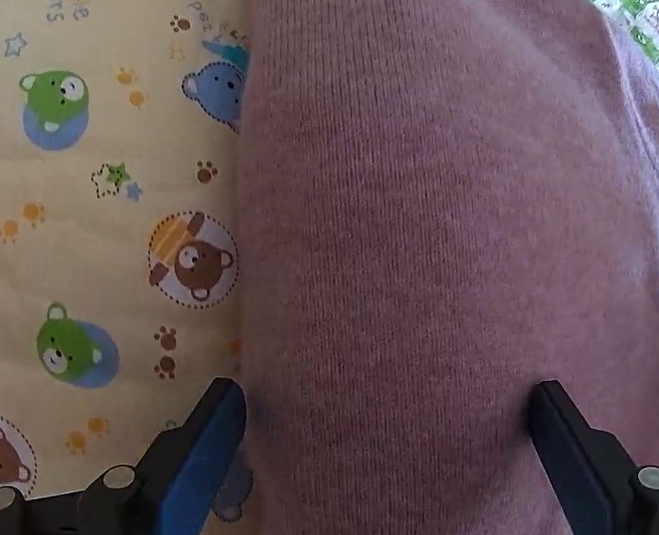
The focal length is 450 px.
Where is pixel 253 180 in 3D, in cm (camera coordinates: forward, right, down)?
(12.8, -2.2, -2.5)

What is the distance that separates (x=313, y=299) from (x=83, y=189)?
0.086 metres

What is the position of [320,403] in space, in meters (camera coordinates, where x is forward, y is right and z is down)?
(0.111, -0.003, 0.034)

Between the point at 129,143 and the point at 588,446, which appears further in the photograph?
the point at 129,143

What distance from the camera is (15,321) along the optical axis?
0.402ft

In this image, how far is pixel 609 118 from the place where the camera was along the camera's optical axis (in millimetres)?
164

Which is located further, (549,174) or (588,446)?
(549,174)

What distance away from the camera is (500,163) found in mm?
125

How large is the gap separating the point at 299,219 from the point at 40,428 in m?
0.111

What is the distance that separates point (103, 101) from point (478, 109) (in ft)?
0.403

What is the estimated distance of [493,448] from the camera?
0.111 metres

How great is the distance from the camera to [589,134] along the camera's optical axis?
0.497 ft

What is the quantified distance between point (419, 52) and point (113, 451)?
0.161 metres

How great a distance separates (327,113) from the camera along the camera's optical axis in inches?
4.65

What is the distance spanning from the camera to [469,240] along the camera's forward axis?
0.383 feet

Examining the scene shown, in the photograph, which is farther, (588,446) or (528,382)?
(528,382)

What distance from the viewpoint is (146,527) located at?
67 millimetres
